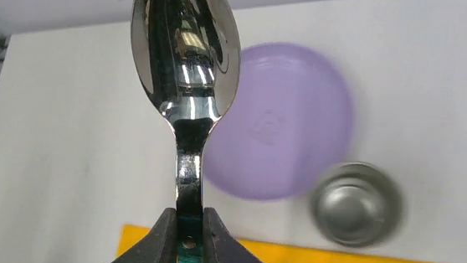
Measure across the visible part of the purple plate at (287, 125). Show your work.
Physical span: about 19.3 cm
Opposite edges: (257, 199), (314, 52)
Apparent span = sqrt((314 - 257)^2 + (199 - 52)^2) = 158 px
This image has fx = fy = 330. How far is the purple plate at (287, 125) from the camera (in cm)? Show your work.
Depth = focal length * physical span / apparent span = 330 * 19.3 / 158 = 40.3 cm
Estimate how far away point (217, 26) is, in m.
0.120
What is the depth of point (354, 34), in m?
0.401
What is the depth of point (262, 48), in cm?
42.6
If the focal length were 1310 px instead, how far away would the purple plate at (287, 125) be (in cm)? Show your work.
Depth = focal length * physical span / apparent span = 1310 * 19.3 / 158 = 160.0 cm
